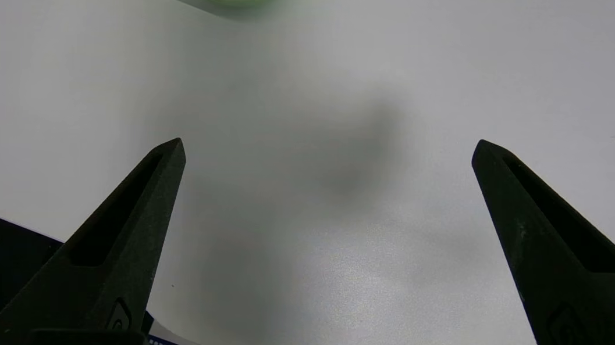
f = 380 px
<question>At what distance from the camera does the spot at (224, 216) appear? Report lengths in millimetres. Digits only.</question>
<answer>196</answer>
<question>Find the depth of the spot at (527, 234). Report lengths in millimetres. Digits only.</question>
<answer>88</answer>
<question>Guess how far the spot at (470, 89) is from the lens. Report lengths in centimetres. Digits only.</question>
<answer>20.2</answer>
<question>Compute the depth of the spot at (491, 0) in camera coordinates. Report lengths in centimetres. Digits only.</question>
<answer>20.2</answer>
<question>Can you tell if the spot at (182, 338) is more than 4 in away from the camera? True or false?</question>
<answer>true</answer>
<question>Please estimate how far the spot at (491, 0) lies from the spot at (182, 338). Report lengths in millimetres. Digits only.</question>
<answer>243</answer>
